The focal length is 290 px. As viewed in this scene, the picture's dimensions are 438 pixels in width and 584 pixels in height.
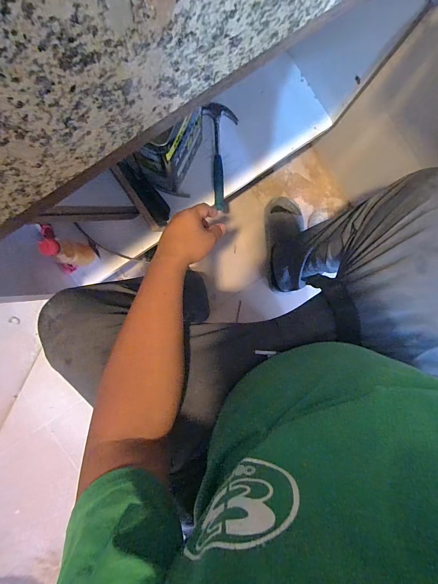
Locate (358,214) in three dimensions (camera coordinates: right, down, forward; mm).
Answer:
(256, -141, 525)

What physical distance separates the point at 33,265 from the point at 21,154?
1.562 ft

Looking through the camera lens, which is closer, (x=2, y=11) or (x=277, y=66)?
(x=2, y=11)

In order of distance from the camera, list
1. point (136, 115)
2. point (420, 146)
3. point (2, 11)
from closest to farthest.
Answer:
point (2, 11)
point (136, 115)
point (420, 146)

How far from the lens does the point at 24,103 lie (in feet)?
0.461

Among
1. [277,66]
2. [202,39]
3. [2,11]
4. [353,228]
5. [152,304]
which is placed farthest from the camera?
[277,66]

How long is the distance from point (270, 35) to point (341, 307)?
0.320 meters

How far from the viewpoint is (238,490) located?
21.1 cm

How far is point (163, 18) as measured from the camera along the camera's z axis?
14.6 cm

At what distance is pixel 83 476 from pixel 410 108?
78.7 cm

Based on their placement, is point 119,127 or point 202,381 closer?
point 119,127

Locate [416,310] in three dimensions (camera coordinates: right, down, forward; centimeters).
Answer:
(27.2, 2.5, 39.4)

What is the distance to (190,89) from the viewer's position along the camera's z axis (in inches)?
8.26

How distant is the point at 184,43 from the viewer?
169 mm

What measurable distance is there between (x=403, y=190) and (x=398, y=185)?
2.2cm

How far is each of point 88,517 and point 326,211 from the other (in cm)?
89.8

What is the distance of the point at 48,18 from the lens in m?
0.115

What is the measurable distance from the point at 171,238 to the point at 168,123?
0.152 metres

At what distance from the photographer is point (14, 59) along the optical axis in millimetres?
120

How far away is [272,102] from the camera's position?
2.353 ft

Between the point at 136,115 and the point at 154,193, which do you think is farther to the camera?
the point at 154,193

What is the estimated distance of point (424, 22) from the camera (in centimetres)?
45.4

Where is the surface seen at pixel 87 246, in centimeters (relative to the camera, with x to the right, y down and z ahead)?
(-31.4, -10.9, 68.4)
